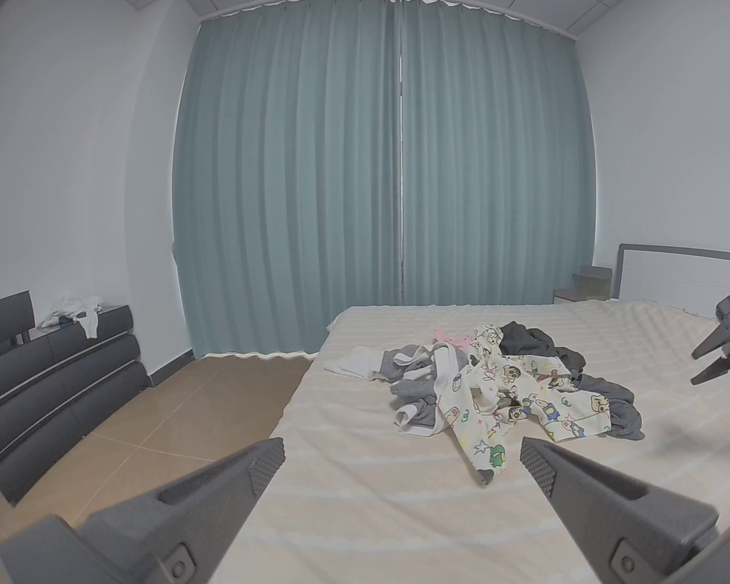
[request] So how far is the surface at (210, 318) from the surface at (238, 398) in m?
[reply] 0.81
[request] Estimate the distance from the camera to the surface at (245, 271). (in m)
[reply] 1.75
[request] Which of the surface at (317, 251) or the surface at (238, 398) is the shorter distance from the camera?
[reply] surface at (238, 398)
[request] How much distance separates the camera from the surface at (554, 235) in m?
[reply] 1.65
[request] What's the camera depth reading for the surface at (308, 149) in m?
[reply] 1.60
[request] Tell me how far it is between the surface at (308, 149) and the surface at (245, 271). (in m)
[reply] 0.93
